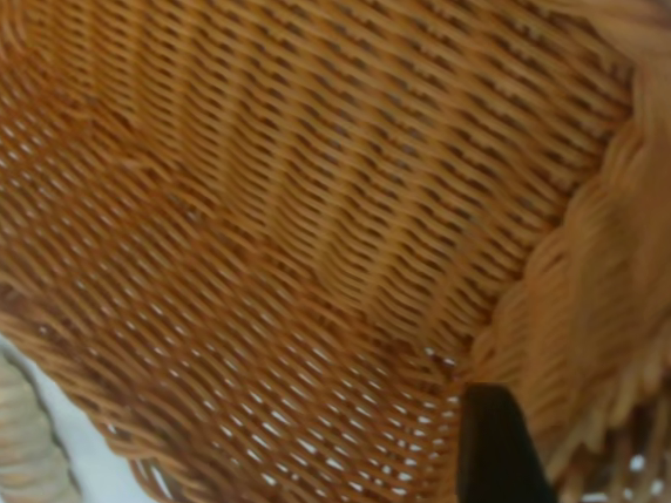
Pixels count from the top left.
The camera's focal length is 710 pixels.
Is the camera more than 22 cm away from the bread located at (14, 451)? Reply YES or NO. -> YES
Which of the spot at (493, 192) and the basket located at (255, 204) is at the front, depth-wise? -> spot at (493, 192)
For the spot at (60, 470) and the spot at (280, 235), which is farther from the camera? -> spot at (60, 470)
If I'm looking through this camera, how far away is the spot at (568, 415)? Use cm. Roughly is fine. -> 13
From the camera, how far is the spot at (26, 260)? Use cm. Roughly is fine. -> 25
From the camera, how far is the spot at (648, 451)? Use cm. Roughly is fine. -> 11
So how far away from us is the spot at (522, 228) in this picture? Use cm. Roughly is fine. -> 20
Find the distance between the basket located at (255, 204) and the bread located at (14, 451). Use cm. Roughly is fine. -> 31
